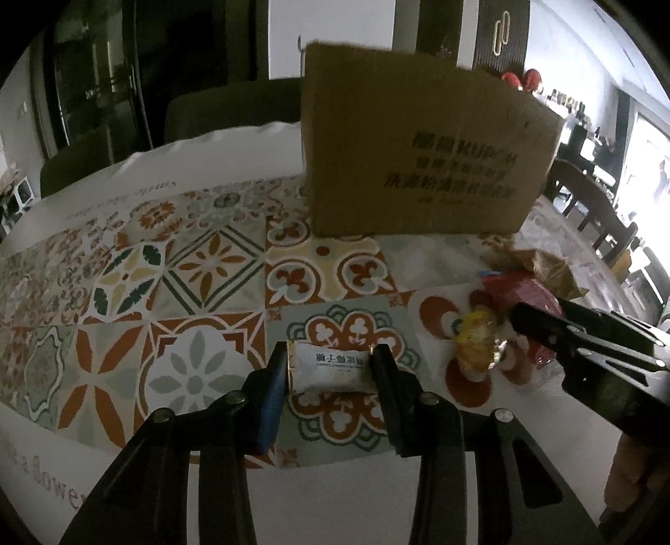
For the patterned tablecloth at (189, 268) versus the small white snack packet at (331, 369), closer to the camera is the small white snack packet.
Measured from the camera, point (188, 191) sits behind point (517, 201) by 7.7 centimeters.
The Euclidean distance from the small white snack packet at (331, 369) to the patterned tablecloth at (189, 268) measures 14.5 centimeters.
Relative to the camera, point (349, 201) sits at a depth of 18.4 centimeters.
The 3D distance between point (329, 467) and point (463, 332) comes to 10.8 centimeters.
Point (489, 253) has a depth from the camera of 21.2 centimeters.
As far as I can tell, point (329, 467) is 10.3 centimeters from the camera.
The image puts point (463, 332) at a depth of 14.2 centimeters.
